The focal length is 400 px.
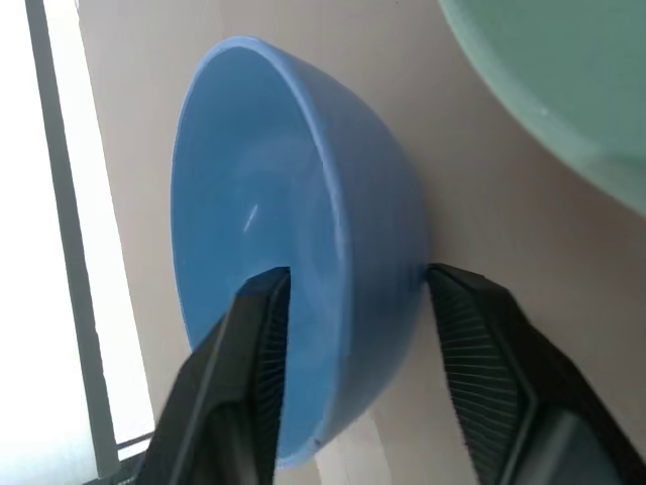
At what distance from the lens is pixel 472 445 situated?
0.253 feet

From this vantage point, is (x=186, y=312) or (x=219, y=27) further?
(x=219, y=27)

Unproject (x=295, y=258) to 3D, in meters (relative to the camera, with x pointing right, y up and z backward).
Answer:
(-0.013, -0.007, -0.186)

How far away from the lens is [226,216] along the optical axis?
0.199 meters

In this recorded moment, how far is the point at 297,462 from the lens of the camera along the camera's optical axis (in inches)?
4.14

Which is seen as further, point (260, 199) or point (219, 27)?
point (219, 27)

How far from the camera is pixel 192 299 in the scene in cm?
18.8

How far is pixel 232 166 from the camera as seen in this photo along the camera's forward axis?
0.607 ft

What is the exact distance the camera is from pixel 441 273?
0.297ft

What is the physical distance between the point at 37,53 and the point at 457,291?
965mm

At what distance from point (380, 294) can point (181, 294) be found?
0.129 meters

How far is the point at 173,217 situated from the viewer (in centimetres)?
19.0

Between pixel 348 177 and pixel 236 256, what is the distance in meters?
0.132

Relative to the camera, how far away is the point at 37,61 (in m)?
0.753

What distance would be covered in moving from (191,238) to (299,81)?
126 mm

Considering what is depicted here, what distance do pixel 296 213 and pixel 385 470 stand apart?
0.118m

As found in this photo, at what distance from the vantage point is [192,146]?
0.173 metres

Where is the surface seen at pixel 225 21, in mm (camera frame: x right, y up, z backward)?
(-62, 142, -252)

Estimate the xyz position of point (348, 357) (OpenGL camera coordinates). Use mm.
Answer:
(5, -24, -83)

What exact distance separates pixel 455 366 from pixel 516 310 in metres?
0.019
